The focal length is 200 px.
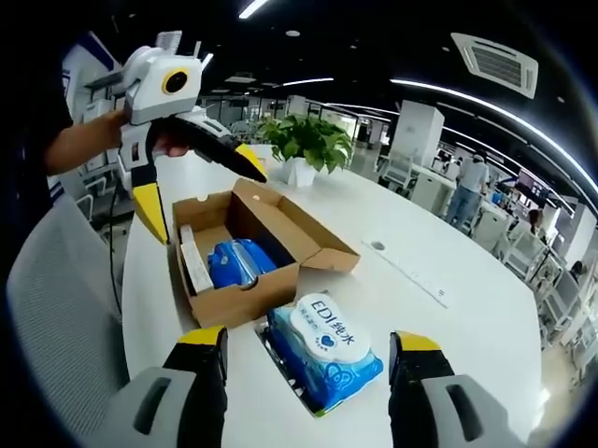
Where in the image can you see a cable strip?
[410,270]

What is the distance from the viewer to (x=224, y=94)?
4623 millimetres

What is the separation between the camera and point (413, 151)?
169.99 inches

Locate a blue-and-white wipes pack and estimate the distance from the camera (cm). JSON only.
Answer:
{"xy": [327, 350], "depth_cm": 18.5}

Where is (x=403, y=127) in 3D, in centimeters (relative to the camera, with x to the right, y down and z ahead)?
(257.5, -310.6, 428.8)

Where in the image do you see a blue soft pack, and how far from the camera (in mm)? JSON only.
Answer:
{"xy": [237, 260], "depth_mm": 289}

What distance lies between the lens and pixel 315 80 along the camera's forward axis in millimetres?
4175

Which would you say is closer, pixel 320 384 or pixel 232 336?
pixel 320 384

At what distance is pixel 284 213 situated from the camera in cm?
52.9

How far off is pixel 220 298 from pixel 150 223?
0.129 m

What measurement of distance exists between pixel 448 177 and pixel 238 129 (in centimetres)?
573.0

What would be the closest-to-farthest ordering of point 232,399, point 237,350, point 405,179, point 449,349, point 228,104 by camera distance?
point 232,399 → point 237,350 → point 449,349 → point 405,179 → point 228,104

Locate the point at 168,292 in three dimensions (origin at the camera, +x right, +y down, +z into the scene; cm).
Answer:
(-24.5, 9.0, 27.3)

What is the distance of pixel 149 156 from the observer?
0.368ft

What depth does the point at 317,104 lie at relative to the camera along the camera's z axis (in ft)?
17.899

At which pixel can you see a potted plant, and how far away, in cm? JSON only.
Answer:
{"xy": [303, 140], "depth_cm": 65.1}

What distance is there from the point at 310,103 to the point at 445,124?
4500 mm

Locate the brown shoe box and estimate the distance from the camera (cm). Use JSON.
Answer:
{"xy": [237, 302], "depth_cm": 23.0}

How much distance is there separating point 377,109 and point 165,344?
648.2 cm

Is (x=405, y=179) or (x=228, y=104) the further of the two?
(x=228, y=104)

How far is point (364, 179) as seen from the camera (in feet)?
3.669

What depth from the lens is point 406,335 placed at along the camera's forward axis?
0.092 meters
